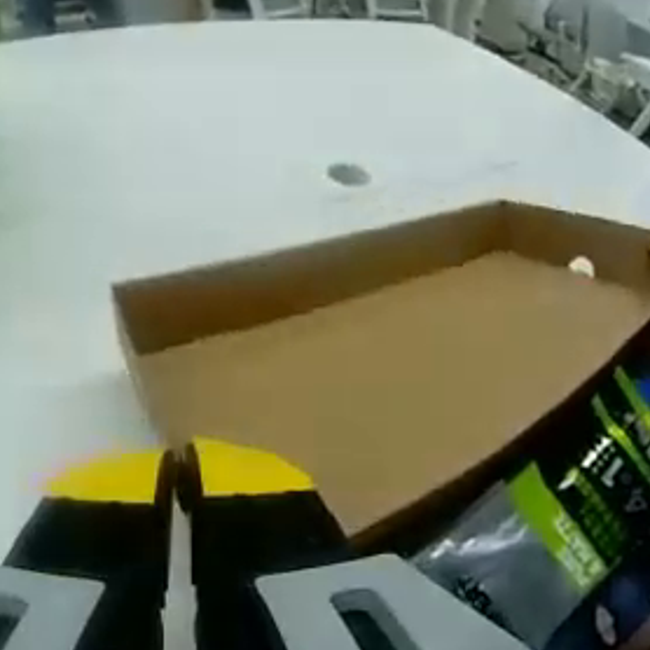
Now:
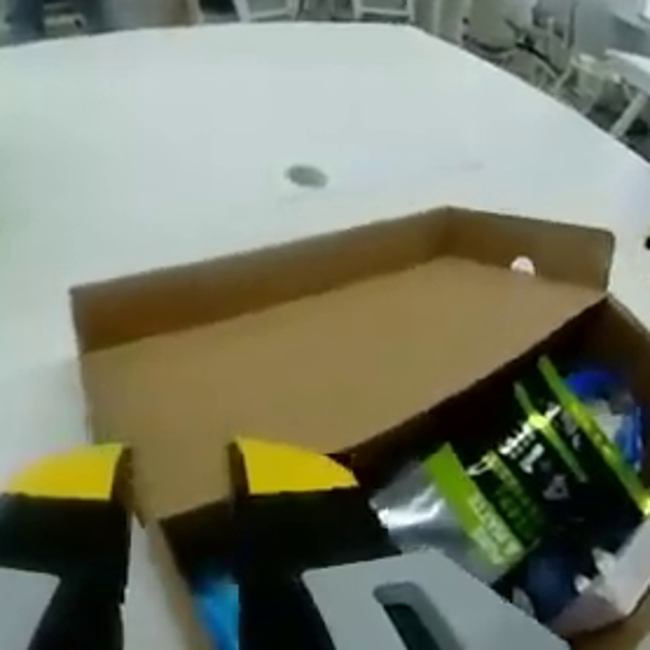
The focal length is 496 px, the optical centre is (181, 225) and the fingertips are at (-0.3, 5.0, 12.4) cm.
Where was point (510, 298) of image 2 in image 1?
[570, 300]
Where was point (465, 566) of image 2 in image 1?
[551, 589]
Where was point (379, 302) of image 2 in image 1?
[443, 305]
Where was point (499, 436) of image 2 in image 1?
[580, 449]
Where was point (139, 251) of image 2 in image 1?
[174, 246]
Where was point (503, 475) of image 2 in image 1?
[586, 491]
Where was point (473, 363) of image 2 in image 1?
[558, 374]
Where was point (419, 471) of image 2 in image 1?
[505, 493]
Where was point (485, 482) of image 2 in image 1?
[569, 500]
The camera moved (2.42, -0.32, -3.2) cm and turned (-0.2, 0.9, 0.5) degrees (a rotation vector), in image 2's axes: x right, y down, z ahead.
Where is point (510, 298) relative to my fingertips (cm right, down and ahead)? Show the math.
Same point in image 1: (570, 300)
Lens distortion: too large to triangulate
Estimated depth ≈ 25.5 cm
Right of the camera ≈ 20.4 cm
Down from the camera ≈ 4.5 cm
Offset = (right, down, depth) − fingertips = (20.4, 4.5, 25.5) − (-0.3, 5.0, 12.4) = (20.7, -0.5, 13.1) cm
Is that point where the fingertips would close? no
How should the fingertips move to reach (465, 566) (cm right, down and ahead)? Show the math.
Same point in image 1: (551, 589)
Lens distortion: too large to triangulate
Estimated depth ≈ 15.1 cm
Right of the camera ≈ 12.5 cm
Down from the camera ≈ 14.9 cm
Offset = (right, down, depth) − fingertips = (12.5, 14.9, 15.1) − (-0.3, 5.0, 12.4) = (12.8, 9.9, 2.7) cm
Is that point where the fingertips would close? no
